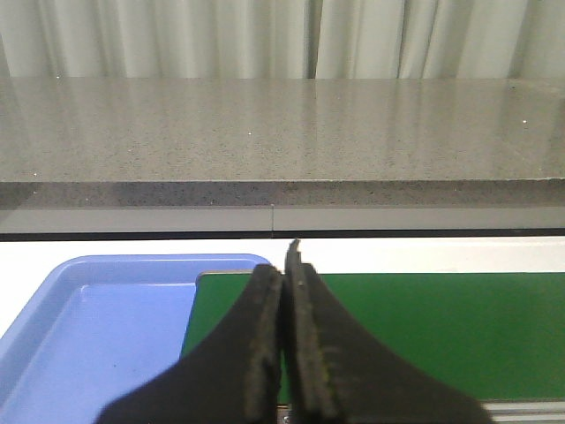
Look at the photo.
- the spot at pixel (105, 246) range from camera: 61.2 centimeters
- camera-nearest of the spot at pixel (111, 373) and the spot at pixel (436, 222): The spot at pixel (111, 373)
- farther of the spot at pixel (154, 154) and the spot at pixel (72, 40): The spot at pixel (72, 40)
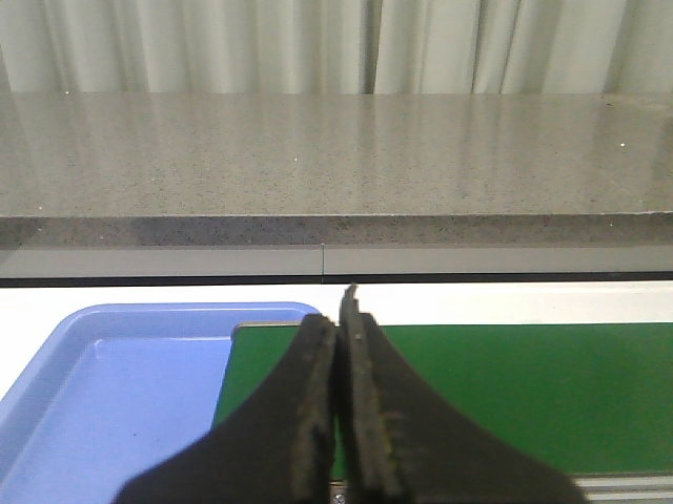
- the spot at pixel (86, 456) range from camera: 40.9 centimeters
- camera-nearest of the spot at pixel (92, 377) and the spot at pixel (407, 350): The spot at pixel (407, 350)
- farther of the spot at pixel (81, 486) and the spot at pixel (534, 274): The spot at pixel (534, 274)
